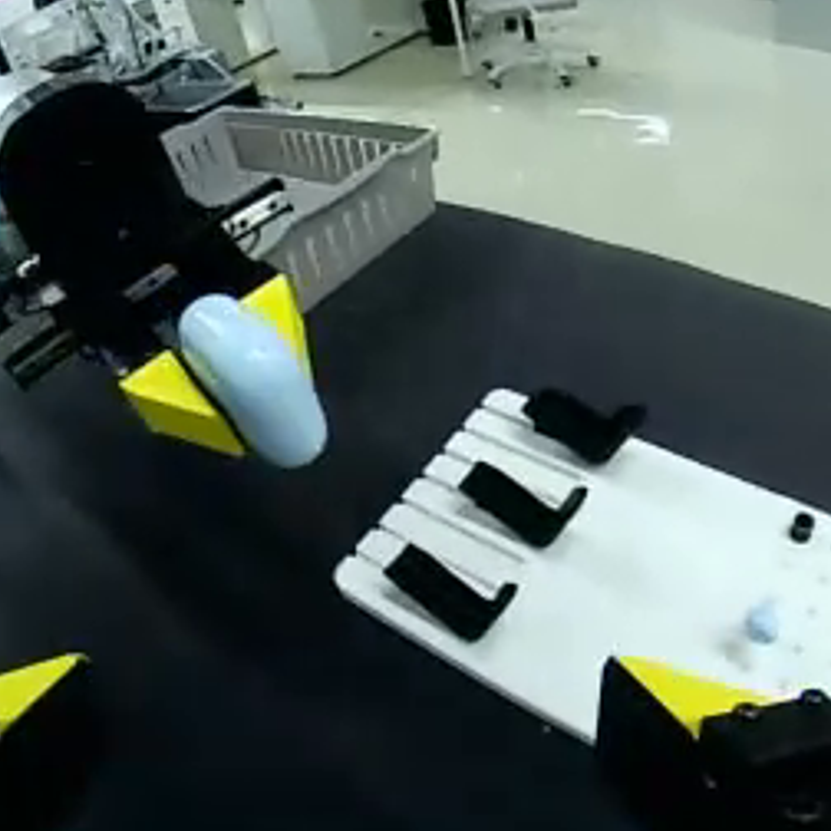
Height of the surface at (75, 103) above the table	10 in
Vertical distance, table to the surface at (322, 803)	0 in
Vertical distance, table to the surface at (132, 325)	6 in
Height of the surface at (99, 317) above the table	7 in
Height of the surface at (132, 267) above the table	7 in
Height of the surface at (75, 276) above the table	7 in
